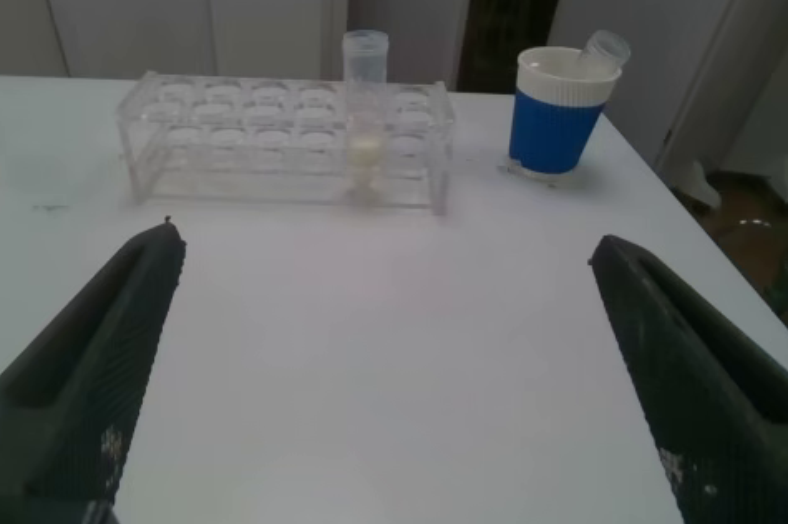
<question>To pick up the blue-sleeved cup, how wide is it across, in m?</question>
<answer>0.06 meters</answer>
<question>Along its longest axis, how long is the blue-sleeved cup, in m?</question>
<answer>0.11 meters</answer>
